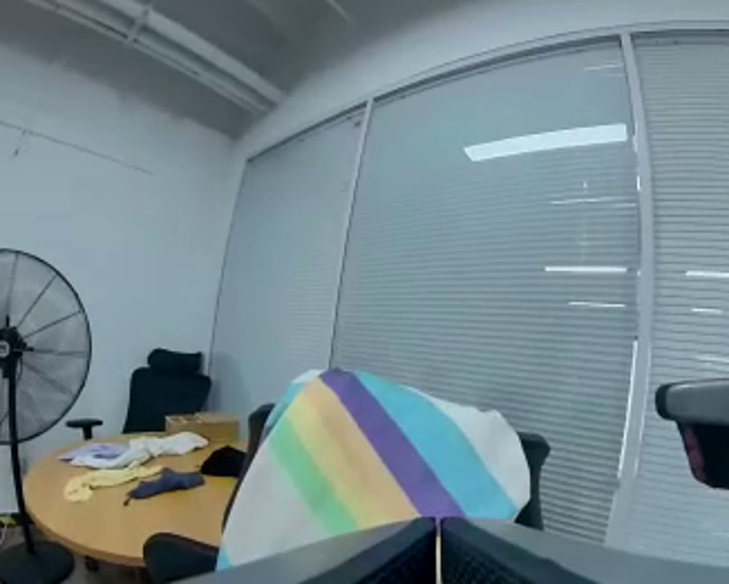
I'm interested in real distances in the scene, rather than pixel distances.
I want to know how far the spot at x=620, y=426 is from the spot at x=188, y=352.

7.5 feet

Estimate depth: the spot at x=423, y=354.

3.5 feet

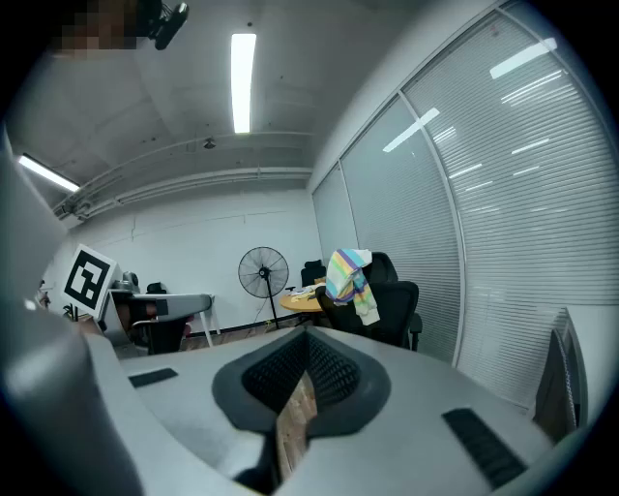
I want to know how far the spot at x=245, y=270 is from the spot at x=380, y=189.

6.6 feet

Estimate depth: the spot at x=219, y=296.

7.7 feet

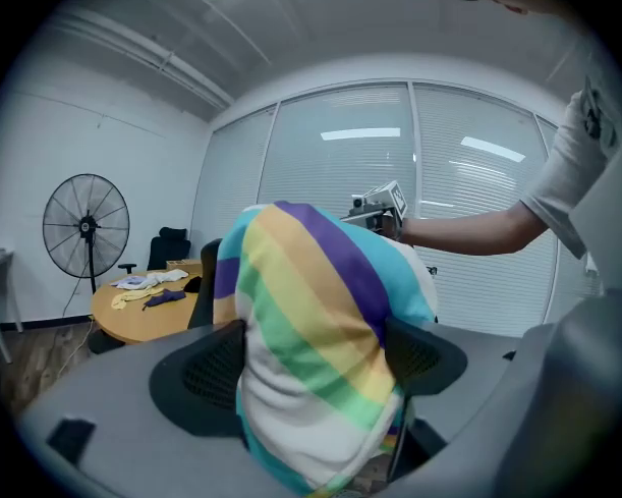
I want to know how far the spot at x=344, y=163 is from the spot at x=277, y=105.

3.2 feet

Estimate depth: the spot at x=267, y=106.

3.7 feet

